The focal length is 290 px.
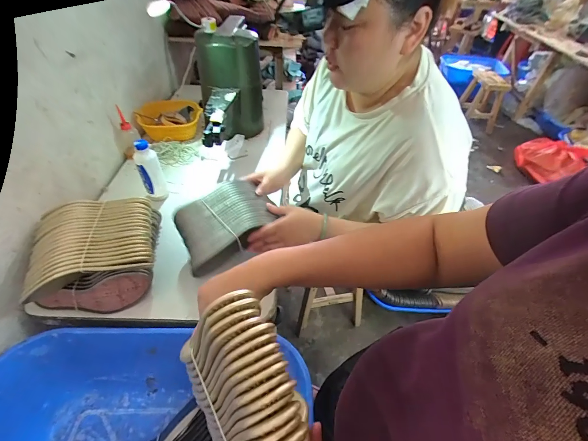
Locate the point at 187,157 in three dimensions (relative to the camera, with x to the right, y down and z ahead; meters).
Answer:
(-0.371, -0.220, 0.996)

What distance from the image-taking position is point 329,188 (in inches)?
26.50

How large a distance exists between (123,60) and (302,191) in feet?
2.58

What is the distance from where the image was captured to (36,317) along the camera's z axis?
58.8 centimetres

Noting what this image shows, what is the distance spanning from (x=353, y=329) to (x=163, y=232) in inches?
39.39

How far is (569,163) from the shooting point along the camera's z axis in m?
2.05

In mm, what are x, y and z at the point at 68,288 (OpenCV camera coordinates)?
(-453, 136, 574)

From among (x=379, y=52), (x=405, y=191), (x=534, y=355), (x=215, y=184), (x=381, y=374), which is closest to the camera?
(x=534, y=355)

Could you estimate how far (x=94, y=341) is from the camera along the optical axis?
57.8 centimetres

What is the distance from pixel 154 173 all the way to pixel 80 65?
0.34 meters

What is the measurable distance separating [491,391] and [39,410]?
79.6 centimetres

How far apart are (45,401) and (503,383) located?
0.80 meters

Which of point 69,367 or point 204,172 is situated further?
point 204,172

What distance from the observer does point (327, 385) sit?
83.9 cm

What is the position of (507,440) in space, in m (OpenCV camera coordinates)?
(0.107, 0.110, 0.143)

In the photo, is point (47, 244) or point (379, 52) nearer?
point (379, 52)

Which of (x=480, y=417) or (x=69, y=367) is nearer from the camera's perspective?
(x=480, y=417)

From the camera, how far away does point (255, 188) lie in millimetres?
701

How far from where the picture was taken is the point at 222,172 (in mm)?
947

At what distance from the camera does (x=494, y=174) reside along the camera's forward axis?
2.19 metres

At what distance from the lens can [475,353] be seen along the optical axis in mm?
178

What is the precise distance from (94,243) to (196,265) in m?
0.21

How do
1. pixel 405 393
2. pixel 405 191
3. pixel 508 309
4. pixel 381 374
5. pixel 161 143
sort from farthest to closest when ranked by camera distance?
1. pixel 161 143
2. pixel 405 191
3. pixel 381 374
4. pixel 405 393
5. pixel 508 309
